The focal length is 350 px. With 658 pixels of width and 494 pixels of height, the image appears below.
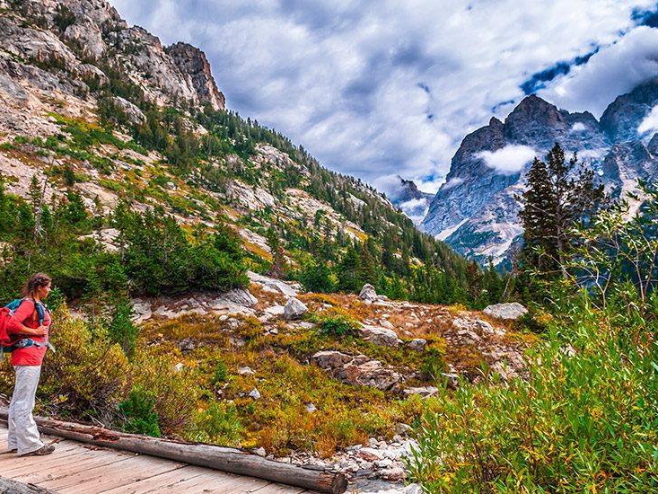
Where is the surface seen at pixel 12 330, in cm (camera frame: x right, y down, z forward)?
(-429, 114, 457)

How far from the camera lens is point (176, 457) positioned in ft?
14.2

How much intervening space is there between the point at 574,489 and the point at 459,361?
46.0ft

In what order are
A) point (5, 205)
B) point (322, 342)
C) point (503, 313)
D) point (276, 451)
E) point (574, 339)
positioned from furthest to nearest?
1. point (5, 205)
2. point (503, 313)
3. point (322, 342)
4. point (276, 451)
5. point (574, 339)

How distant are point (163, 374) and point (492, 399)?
7852 millimetres

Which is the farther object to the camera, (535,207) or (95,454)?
(535,207)

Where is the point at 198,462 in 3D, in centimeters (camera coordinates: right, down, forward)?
(-158, 261, 418)

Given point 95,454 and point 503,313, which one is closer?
point 95,454

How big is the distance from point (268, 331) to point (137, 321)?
7.01 meters

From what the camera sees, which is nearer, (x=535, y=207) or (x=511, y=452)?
(x=511, y=452)

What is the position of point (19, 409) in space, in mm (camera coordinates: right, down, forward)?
(-4161, 2177, 4538)

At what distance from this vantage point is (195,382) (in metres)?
11.8

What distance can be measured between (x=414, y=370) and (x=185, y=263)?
14217 mm

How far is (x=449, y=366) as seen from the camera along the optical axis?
571 inches

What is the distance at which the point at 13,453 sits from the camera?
462 cm

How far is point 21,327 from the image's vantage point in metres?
4.59

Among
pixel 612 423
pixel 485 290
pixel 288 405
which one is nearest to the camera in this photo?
pixel 612 423

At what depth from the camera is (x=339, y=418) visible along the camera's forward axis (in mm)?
9673

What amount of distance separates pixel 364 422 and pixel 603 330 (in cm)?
753

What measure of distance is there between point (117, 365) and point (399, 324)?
1524cm

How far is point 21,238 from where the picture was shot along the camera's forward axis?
25481mm

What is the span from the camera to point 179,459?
4.32 m

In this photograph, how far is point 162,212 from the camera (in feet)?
209
